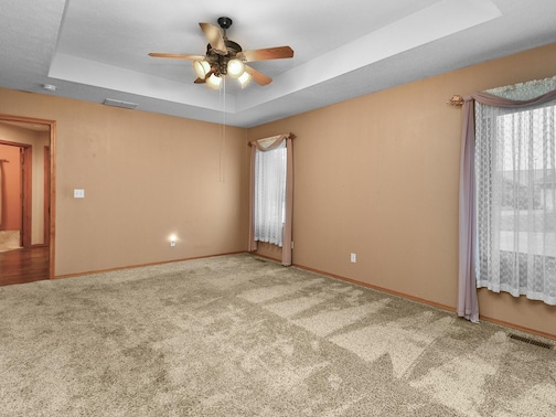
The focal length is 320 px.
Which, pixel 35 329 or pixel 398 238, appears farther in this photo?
pixel 398 238

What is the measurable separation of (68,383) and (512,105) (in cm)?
399

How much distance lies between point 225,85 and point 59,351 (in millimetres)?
3805

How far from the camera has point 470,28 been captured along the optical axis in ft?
8.53

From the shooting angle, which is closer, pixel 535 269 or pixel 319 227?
pixel 535 269

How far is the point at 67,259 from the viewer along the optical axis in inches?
173

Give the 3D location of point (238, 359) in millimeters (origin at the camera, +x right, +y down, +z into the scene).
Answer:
(-283, 1079, 2290)

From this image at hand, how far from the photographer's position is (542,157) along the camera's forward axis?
2824mm

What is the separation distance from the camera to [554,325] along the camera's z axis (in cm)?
281

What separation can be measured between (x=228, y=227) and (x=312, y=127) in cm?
248

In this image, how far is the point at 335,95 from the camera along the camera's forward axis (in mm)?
4276

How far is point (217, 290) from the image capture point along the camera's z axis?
3.91m

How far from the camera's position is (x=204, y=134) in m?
5.77

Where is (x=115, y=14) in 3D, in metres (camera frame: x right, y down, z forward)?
(-1.46, -1.72, 2.87)

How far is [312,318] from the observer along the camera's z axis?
10.2 ft

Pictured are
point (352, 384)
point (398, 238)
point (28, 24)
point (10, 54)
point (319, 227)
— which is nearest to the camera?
point (352, 384)

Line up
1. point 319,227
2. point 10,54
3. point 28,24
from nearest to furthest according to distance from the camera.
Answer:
point 28,24 < point 10,54 < point 319,227

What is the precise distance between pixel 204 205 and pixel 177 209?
53cm

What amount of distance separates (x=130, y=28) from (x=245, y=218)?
3908mm

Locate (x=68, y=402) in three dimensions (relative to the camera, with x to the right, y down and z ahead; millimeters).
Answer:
(-1174, 1087, 1750)

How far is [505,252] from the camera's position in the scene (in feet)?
9.96

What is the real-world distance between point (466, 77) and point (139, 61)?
362 centimetres

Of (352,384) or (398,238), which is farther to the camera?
(398,238)
